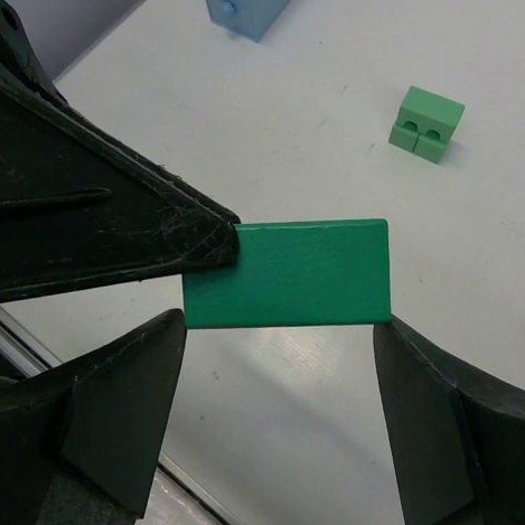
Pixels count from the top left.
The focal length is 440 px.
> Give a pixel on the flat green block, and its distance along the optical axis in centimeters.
(x=284, y=274), 12.4 centimetres
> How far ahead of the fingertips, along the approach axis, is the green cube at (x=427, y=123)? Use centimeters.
Estimated 31.7 centimetres.
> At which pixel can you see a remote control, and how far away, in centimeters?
I can't tell, because I don't see any remote control.
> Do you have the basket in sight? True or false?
false
